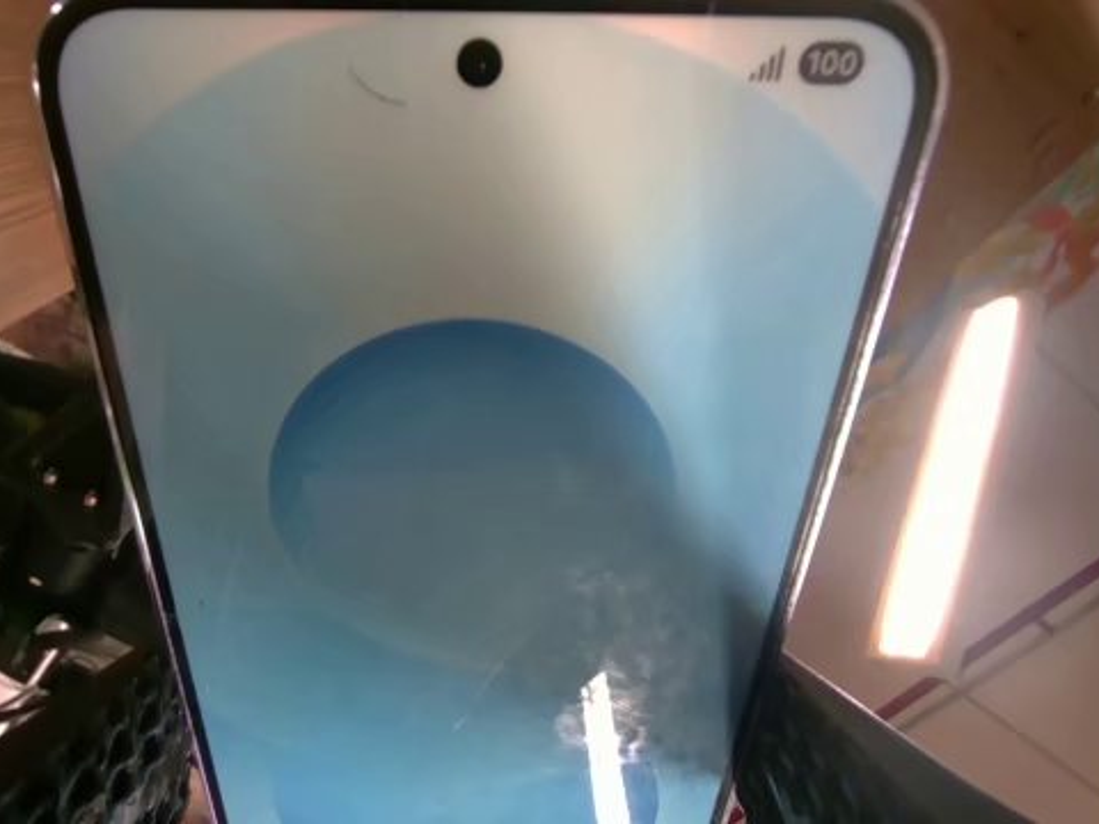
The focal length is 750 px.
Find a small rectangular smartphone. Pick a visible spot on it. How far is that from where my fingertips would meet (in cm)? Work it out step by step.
Where the fingertips would meet: at (461, 676), depth ≈ 9.5 cm
Small rectangular smartphone: at (484, 236), depth ≈ 6.5 cm
Forward = object depth - fingertip depth = 6.5 - 9.5 = -3.0 cm
Right of the fingertips ≈ 0.2 cm
Down from the fingertips ≈ -4.9 cm
Distance = √(forward² + right² + down²) = √((-3.0)² + 0.2² + (-4.9)²) = 5.7 cm
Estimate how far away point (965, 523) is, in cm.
167.2
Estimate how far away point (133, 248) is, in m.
0.07
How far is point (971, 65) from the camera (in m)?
0.73
